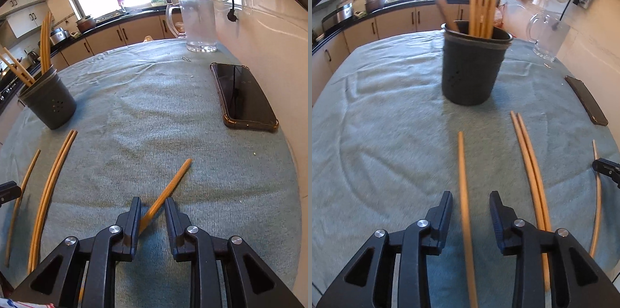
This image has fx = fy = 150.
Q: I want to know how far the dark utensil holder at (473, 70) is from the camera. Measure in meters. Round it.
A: 0.14 m
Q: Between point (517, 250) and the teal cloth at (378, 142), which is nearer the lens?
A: point (517, 250)
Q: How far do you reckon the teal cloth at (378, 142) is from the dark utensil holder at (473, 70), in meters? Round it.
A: 0.14 m
